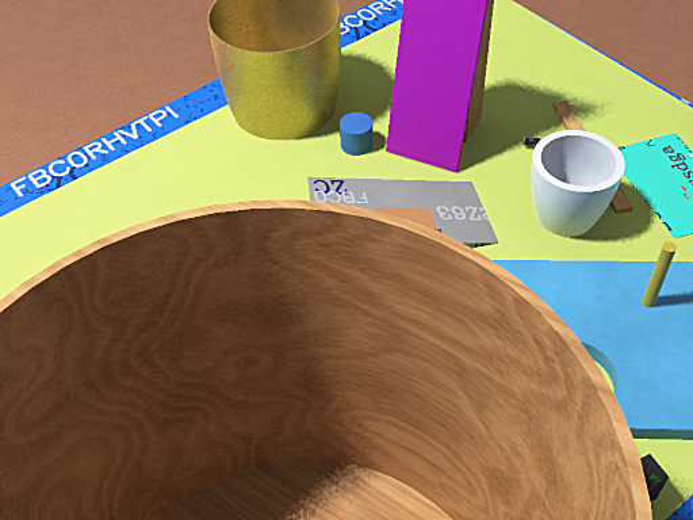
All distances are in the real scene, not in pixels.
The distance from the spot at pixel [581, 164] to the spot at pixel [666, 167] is 3.0 in.
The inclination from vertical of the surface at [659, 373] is 90 deg.
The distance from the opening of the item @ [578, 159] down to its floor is 1.8 in.
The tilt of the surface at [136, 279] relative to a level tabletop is 87 deg.
